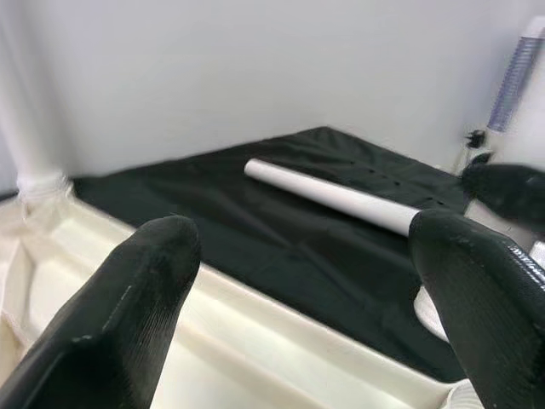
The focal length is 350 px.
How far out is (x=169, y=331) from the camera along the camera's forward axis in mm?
77

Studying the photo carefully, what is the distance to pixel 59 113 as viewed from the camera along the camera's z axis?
0.415 metres

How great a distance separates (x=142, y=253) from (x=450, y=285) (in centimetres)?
6.8

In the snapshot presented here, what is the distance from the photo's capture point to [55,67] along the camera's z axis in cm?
39.8

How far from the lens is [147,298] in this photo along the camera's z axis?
64 millimetres

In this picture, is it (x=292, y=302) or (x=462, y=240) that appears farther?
(x=292, y=302)

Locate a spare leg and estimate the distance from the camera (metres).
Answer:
(328, 196), 0.447 metres

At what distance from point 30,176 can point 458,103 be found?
908 millimetres

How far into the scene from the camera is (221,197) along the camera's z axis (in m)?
0.497

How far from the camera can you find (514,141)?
19.4cm

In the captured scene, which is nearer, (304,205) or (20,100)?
(20,100)

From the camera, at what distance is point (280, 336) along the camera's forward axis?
0.930 ft

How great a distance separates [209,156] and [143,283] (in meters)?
0.522

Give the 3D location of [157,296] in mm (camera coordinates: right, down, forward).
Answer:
(-23, 18, 68)

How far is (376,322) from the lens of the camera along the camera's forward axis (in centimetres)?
29.8

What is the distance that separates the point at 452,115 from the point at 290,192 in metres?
0.611

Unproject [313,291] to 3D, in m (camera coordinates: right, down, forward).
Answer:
(0.037, 0.084, 0.331)

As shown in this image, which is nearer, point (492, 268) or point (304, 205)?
point (492, 268)
